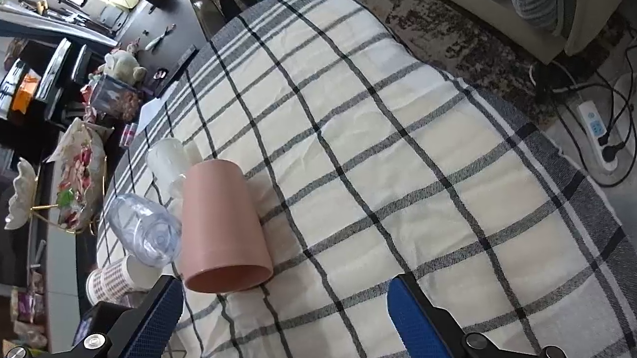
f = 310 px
> What's the biggest dimension of the pink cup near (x=224, y=246) in m?
0.119 metres.
> What's the minimum gripper opening that fits around the pink cup near (x=224, y=246) in m?
0.065 metres.
> depth of the pink cup near (x=224, y=246)
(Unit: m)
0.218 metres.
